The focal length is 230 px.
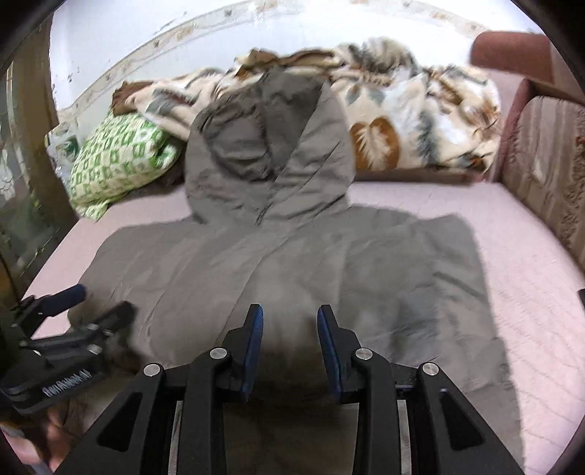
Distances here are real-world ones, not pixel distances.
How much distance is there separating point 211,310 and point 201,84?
58.5 centimetres

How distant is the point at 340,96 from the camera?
1.243 ft

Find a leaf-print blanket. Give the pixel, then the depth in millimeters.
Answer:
[420, 128], 330 millimeters

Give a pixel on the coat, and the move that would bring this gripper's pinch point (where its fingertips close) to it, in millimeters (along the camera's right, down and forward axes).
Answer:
(292, 255), offset (2, -33, 61)

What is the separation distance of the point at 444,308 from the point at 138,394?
0.196 metres

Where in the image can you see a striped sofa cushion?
[548, 164]

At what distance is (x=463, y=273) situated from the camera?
6.27 inches

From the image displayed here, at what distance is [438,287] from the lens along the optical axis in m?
0.160

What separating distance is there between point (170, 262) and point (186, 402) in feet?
0.590

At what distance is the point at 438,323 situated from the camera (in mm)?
133

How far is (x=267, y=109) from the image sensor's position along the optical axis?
0.304 metres

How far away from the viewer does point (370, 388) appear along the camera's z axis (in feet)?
0.191

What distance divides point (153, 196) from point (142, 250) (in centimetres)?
38.3

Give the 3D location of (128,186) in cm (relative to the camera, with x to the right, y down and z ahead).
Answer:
(-42.6, -17.5, 46.8)

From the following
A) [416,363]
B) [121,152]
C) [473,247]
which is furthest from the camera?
[121,152]

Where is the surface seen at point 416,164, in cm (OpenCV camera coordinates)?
(25.0, -17.3, 36.8)

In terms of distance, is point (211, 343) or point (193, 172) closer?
point (211, 343)

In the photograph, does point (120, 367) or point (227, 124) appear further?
point (227, 124)

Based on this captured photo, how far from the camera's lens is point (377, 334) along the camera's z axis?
129 millimetres

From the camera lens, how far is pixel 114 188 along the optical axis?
0.463 metres
